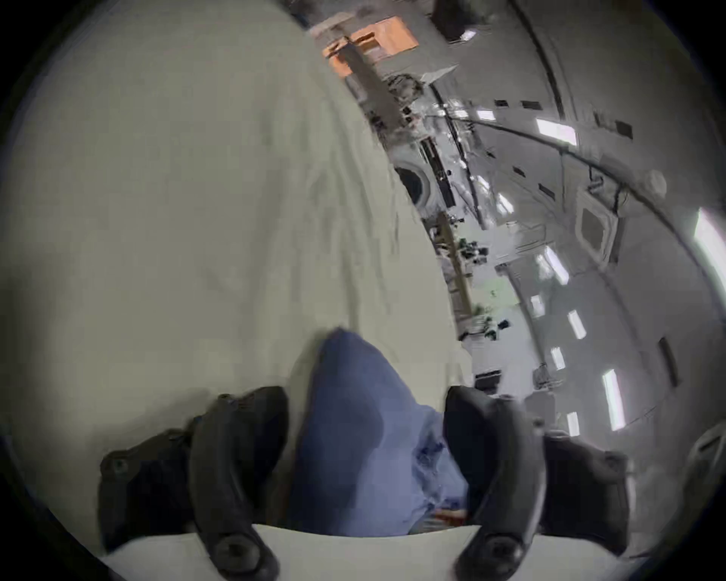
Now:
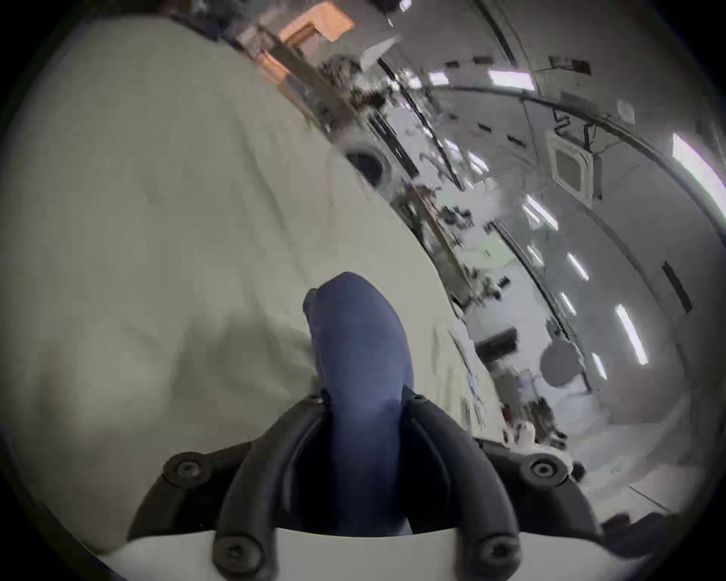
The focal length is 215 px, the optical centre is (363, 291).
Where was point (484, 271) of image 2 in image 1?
[487, 310]
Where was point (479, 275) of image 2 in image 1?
[481, 312]
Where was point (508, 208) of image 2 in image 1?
[524, 254]
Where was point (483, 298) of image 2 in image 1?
[480, 336]
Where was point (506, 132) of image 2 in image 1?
[539, 180]
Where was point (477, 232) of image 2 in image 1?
[488, 270]
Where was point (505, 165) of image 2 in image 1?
[531, 212]
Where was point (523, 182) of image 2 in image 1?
[544, 232]
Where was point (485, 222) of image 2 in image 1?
[498, 262]
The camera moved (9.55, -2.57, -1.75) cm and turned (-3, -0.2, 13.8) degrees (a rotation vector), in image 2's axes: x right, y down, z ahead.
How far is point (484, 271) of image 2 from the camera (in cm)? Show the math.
In image 1: (487, 310)
Lens distortion: too large to triangulate
Estimated depth: about 473.4 cm
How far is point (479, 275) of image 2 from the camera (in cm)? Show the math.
In image 1: (481, 312)
Lens distortion: too large to triangulate
Estimated depth: about 417.1 cm
